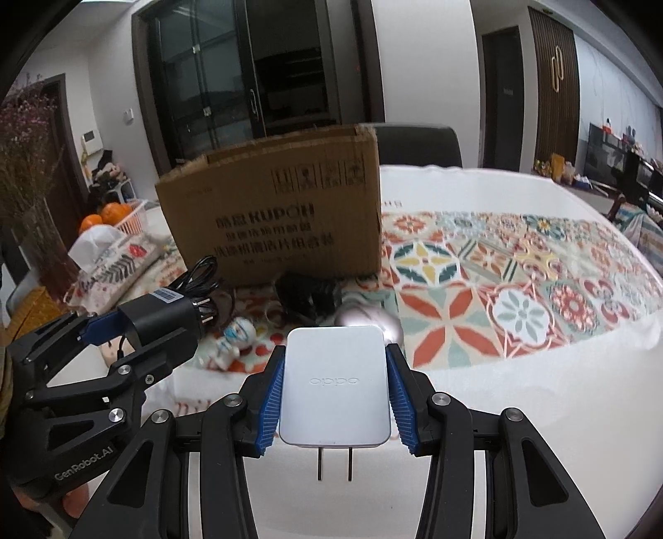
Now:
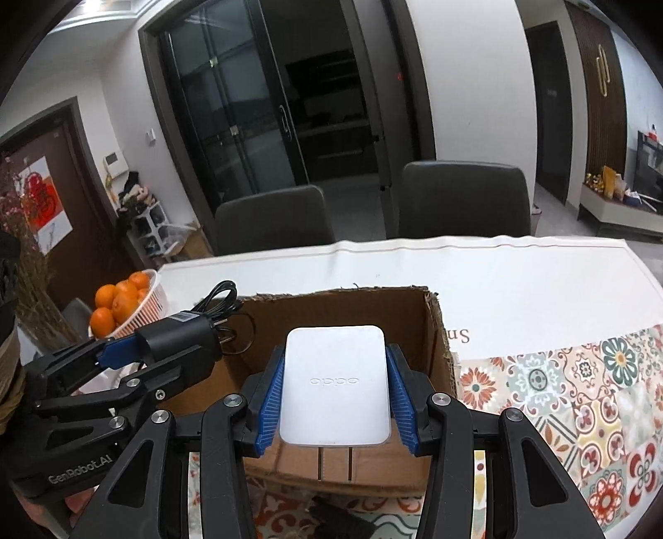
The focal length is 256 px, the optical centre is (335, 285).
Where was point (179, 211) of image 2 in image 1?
[147, 189]
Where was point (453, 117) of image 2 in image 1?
[402, 103]
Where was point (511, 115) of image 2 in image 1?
[455, 101]
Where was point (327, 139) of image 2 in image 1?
[288, 131]
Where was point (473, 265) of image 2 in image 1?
[406, 179]
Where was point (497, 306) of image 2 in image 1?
[424, 194]
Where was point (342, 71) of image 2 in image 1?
[306, 68]
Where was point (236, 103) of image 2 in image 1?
[212, 87]
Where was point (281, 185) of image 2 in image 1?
hidden
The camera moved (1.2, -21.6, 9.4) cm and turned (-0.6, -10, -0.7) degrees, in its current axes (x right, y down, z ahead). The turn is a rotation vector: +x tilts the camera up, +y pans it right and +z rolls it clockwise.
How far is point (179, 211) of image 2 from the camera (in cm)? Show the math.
Same point in image 1: (147, 189)
Lens distortion: too large to triangulate
Estimated depth ~ 155.7 cm
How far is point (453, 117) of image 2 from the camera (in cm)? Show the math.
Same point in image 1: (402, 103)
Lens distortion: too large to triangulate
Estimated depth ~ 92.1 cm
